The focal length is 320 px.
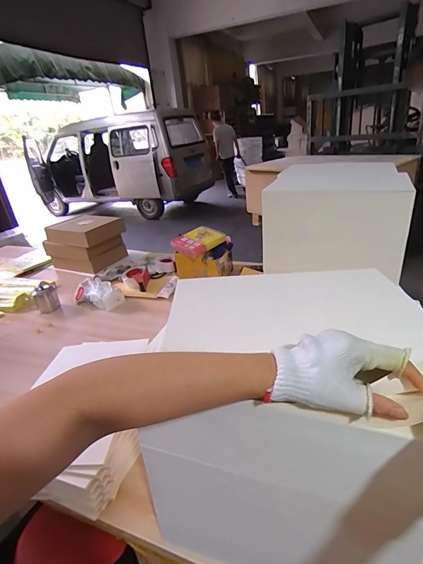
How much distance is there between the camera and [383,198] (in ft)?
2.67

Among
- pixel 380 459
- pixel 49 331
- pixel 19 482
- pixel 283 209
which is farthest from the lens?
pixel 49 331

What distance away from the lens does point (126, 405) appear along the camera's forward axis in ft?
1.06

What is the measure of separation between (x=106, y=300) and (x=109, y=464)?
0.84m

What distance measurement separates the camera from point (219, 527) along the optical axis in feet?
1.72

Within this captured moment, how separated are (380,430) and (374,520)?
15.6cm

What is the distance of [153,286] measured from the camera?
4.983ft

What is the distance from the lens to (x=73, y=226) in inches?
73.48

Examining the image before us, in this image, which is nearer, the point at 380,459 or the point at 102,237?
the point at 380,459

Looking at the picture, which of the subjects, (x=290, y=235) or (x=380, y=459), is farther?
(x=290, y=235)

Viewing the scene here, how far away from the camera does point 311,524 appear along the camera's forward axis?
0.44 meters

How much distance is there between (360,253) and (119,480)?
2.670 feet

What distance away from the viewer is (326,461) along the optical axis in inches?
14.46

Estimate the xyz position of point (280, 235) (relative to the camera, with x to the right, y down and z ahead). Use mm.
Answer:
(213, -144, 972)

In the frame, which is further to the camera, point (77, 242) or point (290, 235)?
point (77, 242)

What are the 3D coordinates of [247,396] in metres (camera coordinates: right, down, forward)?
(0.039, 0.119, 0.339)

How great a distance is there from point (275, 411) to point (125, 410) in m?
0.16

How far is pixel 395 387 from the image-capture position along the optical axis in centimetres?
32.4

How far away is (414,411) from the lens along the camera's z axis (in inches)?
12.13

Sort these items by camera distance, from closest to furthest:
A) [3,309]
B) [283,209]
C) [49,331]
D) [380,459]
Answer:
[380,459], [283,209], [49,331], [3,309]

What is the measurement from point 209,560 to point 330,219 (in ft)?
2.66

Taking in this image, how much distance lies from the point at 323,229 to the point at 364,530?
0.71m

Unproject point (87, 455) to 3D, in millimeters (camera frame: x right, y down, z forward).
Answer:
(-237, 331, 642)
